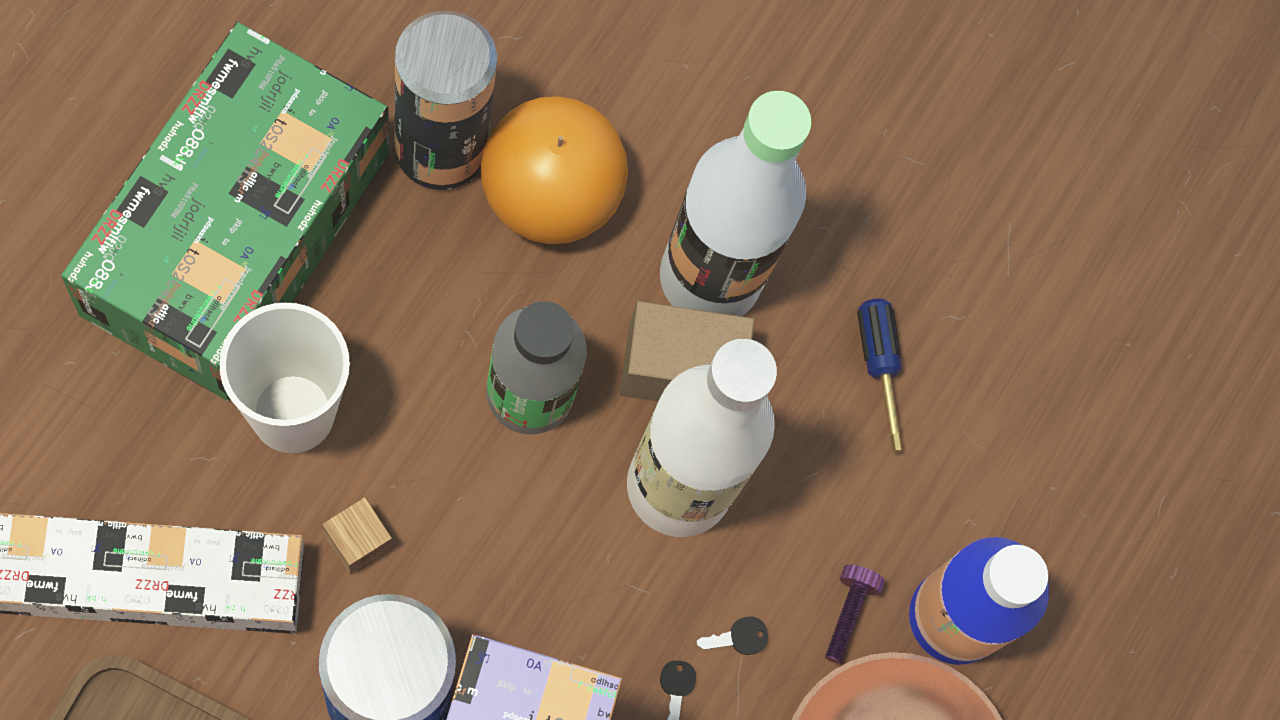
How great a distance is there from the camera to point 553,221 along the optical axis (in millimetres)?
1188

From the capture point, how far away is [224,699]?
115.0 cm

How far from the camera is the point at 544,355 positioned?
1099 mm

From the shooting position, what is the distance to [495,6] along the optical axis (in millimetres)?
1282

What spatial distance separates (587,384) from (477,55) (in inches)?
8.07

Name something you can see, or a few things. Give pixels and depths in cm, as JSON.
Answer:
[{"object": "cup", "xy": [286, 374], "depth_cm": 119.6}, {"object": "can", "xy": [387, 661], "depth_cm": 104.4}]

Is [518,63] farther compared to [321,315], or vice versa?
[518,63]

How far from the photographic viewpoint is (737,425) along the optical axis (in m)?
1.03

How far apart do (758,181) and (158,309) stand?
324 millimetres

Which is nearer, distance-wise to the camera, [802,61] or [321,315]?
[321,315]

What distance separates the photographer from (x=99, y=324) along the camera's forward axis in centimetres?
119.1

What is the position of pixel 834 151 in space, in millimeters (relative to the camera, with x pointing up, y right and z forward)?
(123, 115, 1279)

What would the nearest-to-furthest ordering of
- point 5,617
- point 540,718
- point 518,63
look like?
1. point 540,718
2. point 5,617
3. point 518,63

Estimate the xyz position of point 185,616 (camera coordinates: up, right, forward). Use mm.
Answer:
(-134, -237, 1127)

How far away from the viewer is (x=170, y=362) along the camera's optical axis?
1183 millimetres

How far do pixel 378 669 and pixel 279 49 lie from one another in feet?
1.16

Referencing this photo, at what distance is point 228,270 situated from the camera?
44.98 inches

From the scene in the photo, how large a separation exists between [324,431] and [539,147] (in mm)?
193
